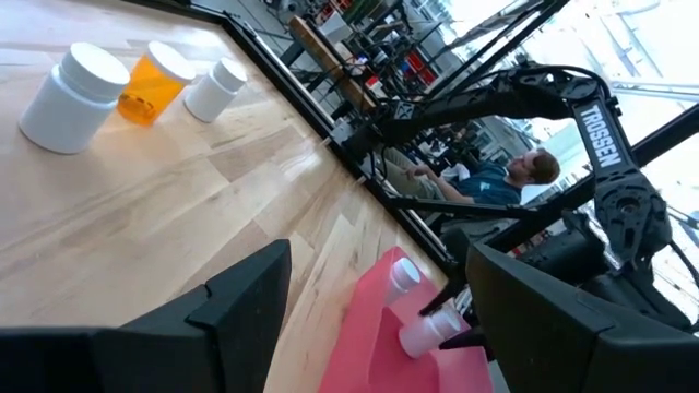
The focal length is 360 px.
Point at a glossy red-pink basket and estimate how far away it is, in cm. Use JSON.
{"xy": [355, 367], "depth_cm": 26.6}
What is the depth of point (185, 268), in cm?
26.8
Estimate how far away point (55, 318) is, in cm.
18.4
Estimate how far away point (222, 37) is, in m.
0.662
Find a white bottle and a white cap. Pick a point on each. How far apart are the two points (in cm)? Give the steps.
White bottle: at (71, 107), depth ≈ 22.6 cm
White cap: at (166, 58), depth ≈ 31.0 cm
Difference across the image ≈ 6.7 cm
Depth difference = 31.0 − 22.6 = 8.4 cm
Straight-line distance = √(difference across the image² + depth difference²) = √(6.7² + 8.4²) = 10.7 cm
